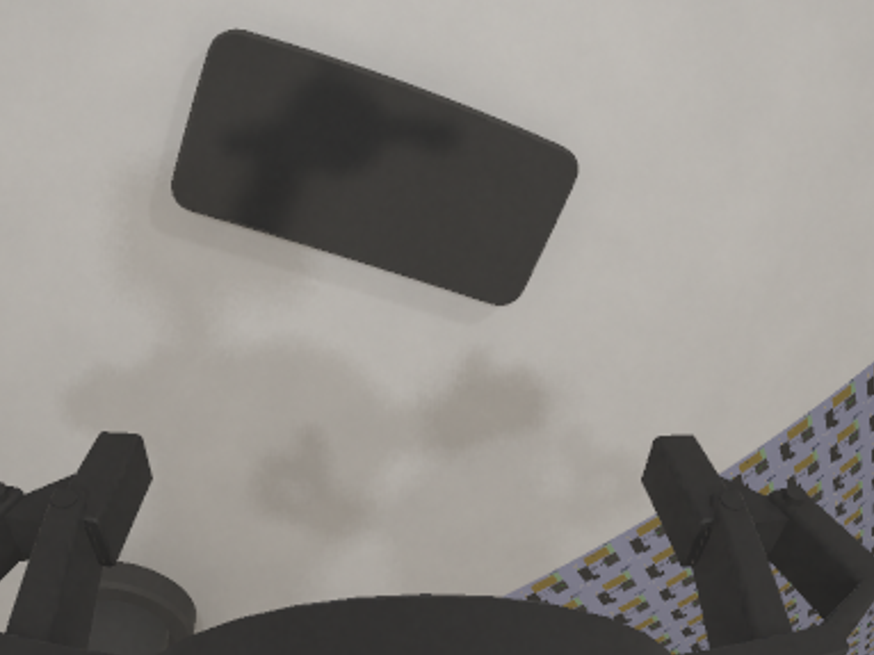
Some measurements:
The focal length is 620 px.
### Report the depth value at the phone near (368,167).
0.240 meters

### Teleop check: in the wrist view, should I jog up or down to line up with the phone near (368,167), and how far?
Up 0.024 meters

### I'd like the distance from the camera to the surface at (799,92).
0.235 meters

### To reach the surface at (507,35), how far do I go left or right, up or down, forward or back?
Right 0.046 meters; up 0.078 meters; forward 0.161 meters

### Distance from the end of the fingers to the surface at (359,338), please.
0.169 meters

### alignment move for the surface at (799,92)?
Right 0.199 meters; up 0.072 meters

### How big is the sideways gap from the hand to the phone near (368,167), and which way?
Left 0.009 meters

